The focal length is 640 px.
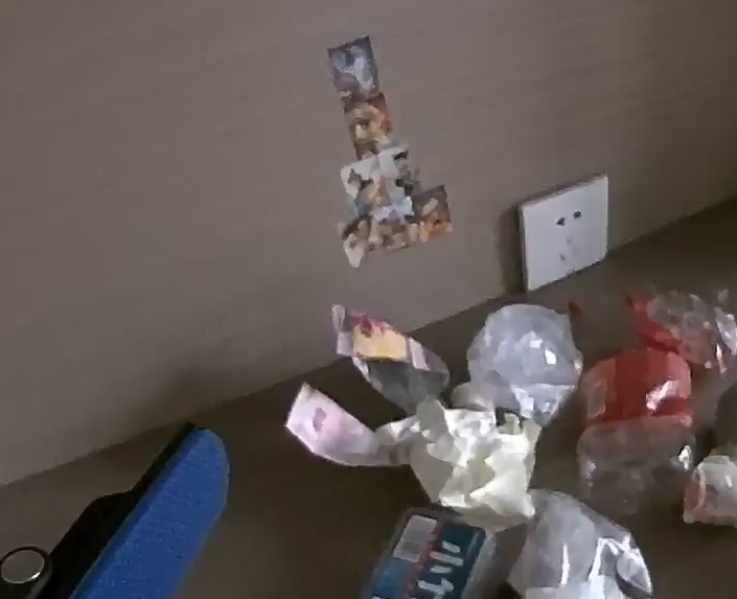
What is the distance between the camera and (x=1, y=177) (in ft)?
1.171

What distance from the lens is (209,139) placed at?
0.391 meters

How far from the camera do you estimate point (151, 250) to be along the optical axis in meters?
0.418

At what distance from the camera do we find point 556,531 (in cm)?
30.1

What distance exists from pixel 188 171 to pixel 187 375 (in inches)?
6.40

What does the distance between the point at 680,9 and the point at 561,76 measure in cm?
12.5

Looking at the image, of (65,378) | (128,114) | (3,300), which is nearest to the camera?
(128,114)

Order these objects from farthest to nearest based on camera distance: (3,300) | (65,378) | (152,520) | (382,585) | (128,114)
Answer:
(65,378) → (3,300) → (128,114) → (382,585) → (152,520)

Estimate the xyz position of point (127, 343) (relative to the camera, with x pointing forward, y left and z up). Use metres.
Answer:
(0.450, 0.178, -0.033)

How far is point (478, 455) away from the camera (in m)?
0.359

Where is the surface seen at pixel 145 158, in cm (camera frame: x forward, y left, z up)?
(38.4, 14.3, 8.5)

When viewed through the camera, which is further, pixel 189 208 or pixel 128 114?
pixel 189 208

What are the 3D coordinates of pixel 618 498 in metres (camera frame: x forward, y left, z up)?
(0.363, -0.149, -0.125)

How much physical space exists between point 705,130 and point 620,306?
0.618ft

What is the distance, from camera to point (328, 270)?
18.55 inches

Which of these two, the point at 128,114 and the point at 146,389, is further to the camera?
the point at 146,389

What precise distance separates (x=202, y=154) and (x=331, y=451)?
202 mm

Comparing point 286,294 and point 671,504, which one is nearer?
point 671,504

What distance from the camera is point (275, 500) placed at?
422 millimetres

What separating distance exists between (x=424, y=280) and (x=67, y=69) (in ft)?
1.003

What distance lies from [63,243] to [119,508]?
14.03 inches

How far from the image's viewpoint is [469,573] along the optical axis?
0.320m

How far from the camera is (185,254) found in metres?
0.429
